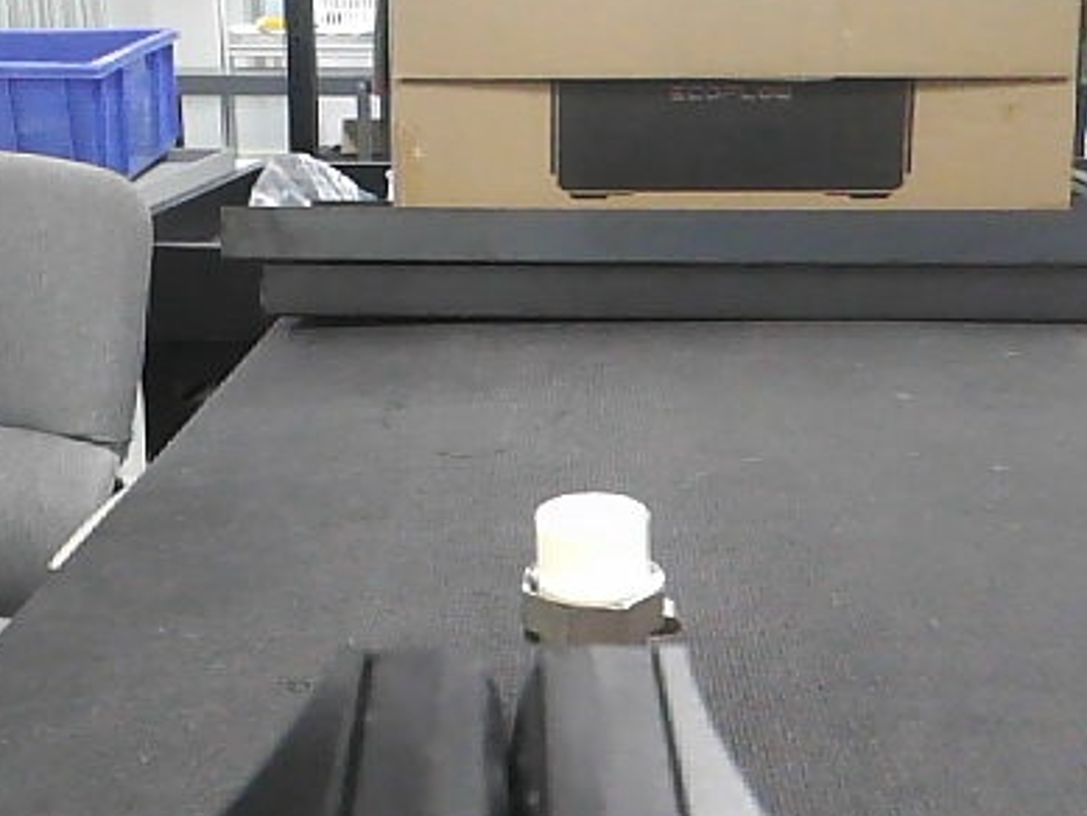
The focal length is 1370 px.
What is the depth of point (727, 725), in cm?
44.6
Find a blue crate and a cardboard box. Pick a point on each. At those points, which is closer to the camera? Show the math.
Blue crate: pixel (54, 93), depth ≈ 154.4 cm
Cardboard box: pixel (688, 43), depth ≈ 91.3 cm
Compare the depths: 91.3 < 154.4
Closer to the camera: cardboard box
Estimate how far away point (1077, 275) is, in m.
0.92
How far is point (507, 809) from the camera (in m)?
0.09
